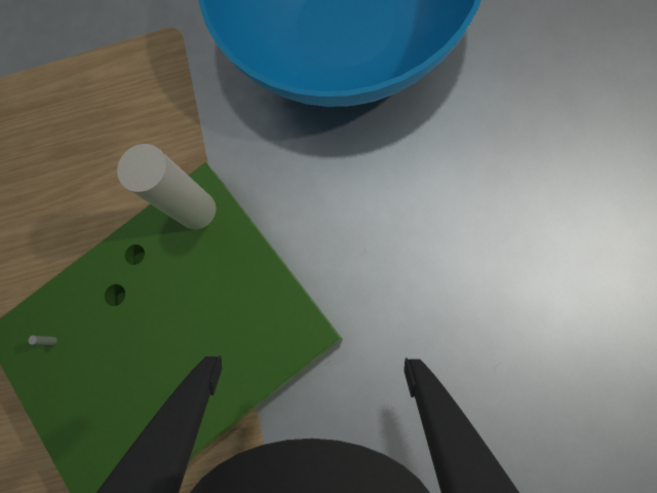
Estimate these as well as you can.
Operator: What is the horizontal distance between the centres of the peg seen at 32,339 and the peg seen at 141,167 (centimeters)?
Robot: about 10.7 cm
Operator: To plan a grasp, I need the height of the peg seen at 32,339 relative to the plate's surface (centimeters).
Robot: about 1.6 cm
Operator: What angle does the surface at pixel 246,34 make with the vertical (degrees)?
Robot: about 44 deg
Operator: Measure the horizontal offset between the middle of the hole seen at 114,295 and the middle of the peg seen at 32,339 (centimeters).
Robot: about 4.2 cm
